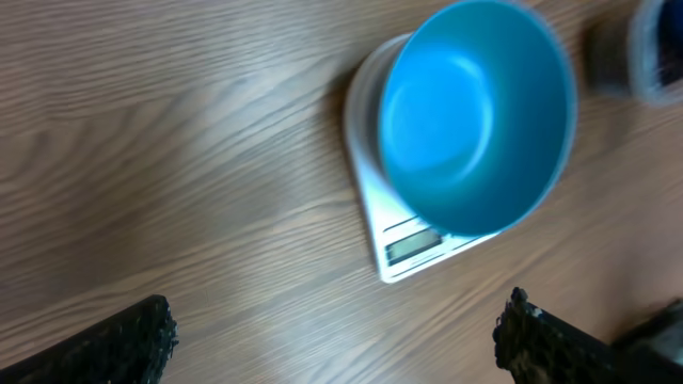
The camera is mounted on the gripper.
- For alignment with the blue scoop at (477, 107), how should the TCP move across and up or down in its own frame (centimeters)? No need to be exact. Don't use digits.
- twelve centimetres to the right and zero centimetres up
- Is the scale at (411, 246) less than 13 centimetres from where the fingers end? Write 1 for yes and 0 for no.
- 0
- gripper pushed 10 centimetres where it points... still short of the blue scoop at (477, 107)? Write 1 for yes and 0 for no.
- 1
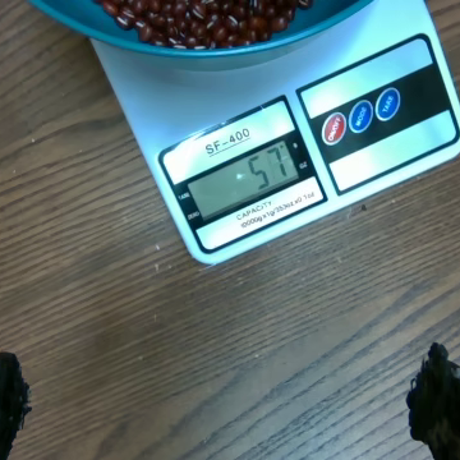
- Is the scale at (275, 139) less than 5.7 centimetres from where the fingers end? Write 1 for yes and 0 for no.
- 0
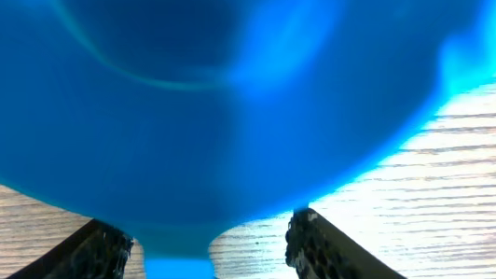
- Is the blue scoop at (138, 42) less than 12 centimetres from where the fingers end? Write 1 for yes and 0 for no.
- 1
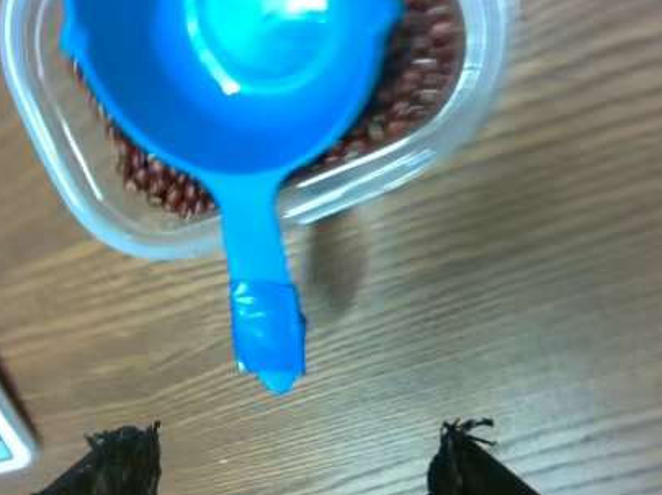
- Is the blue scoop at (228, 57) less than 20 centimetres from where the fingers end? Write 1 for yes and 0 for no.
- 1
